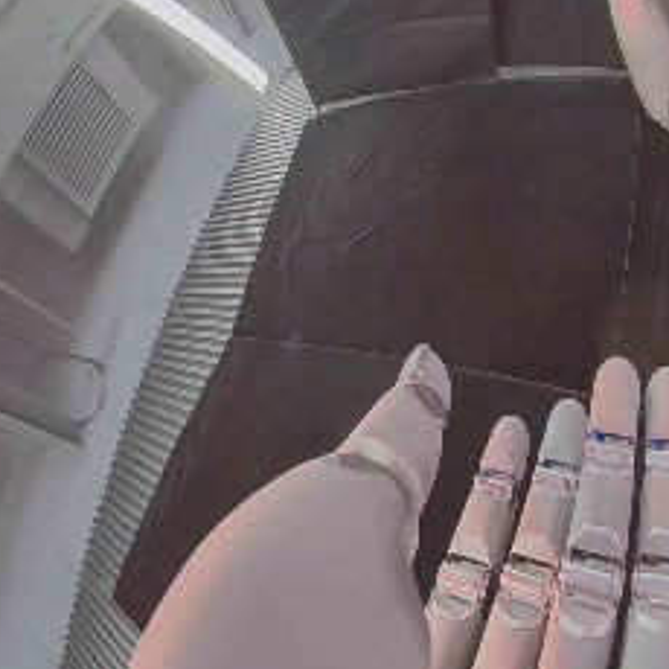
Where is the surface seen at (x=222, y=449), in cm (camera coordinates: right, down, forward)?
(-29.5, 22.8, 99.5)

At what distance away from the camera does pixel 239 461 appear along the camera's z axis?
3.108ft

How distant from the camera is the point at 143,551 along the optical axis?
94.0cm

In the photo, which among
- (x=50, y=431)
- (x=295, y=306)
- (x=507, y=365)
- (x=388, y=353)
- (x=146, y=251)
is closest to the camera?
(x=507, y=365)

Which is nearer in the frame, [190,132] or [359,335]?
[359,335]

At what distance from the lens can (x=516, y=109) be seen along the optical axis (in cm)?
107.4

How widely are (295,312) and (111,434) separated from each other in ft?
2.854

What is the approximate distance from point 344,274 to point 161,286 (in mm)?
956

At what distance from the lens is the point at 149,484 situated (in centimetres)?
115.1

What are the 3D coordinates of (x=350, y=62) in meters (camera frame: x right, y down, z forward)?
(0.039, -0.789, 1.364)

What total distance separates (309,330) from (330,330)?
6.5 cm

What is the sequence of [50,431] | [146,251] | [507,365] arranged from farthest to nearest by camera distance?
[146,251] > [50,431] > [507,365]

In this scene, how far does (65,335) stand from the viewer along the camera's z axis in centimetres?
159.2

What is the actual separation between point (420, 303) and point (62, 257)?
1.704m

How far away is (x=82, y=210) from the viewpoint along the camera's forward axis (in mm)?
1749

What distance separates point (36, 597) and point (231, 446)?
1054 mm

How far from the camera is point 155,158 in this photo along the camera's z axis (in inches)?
75.84

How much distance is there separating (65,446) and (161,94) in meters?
1.573

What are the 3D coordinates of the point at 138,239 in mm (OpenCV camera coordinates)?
(-893, -387, 1751)

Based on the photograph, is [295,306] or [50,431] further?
[50,431]

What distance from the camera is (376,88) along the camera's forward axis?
140.2cm

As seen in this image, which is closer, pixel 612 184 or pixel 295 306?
pixel 612 184

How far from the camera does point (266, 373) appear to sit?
105.4 cm
